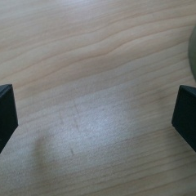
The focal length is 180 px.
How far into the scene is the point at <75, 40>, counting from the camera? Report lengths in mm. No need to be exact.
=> About 151 millimetres
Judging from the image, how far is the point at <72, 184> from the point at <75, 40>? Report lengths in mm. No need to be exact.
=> About 111 millimetres
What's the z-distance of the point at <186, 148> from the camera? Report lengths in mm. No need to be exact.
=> About 113 millimetres
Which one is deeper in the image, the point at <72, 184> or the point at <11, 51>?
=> The point at <11, 51>
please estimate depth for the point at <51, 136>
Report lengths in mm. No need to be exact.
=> About 113 millimetres
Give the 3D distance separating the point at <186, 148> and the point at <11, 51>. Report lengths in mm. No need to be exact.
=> About 150 millimetres
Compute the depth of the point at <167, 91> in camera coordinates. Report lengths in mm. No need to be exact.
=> About 130 millimetres
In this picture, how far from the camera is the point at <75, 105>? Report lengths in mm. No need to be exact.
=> About 124 millimetres
